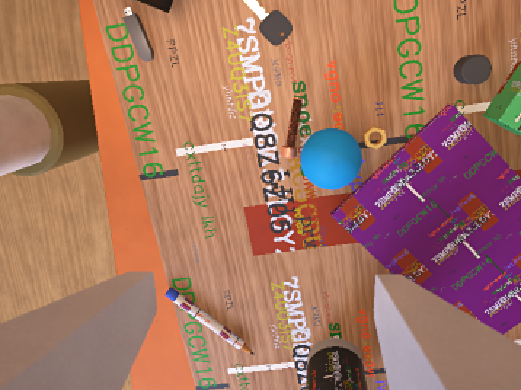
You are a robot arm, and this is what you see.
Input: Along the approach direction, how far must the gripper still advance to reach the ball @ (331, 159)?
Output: 25.0 cm.
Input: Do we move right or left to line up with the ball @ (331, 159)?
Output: Right.
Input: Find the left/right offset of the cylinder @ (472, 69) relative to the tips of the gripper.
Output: 15.4 cm right.
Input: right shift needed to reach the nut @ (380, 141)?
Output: Yep.
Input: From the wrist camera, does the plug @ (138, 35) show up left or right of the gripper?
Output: Left.
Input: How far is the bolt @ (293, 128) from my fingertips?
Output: 29.5 cm.
